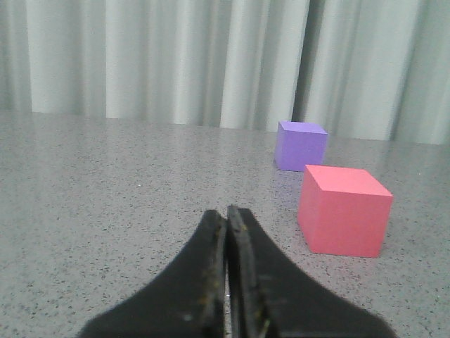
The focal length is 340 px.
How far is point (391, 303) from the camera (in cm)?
25.1
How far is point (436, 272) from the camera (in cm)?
29.2
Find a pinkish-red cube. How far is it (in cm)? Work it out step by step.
Location: (344, 204)
Endpoints: (299, 207), (388, 215)
Apparent span = √((388 − 299)² + (215 − 207)²) = 89 px
Actual span ≈ 8.2 cm
Depth = focal length × actual span ÷ apparent span = 340 × 8.2 ÷ 89 = 31.3 cm
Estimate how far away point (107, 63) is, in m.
0.668
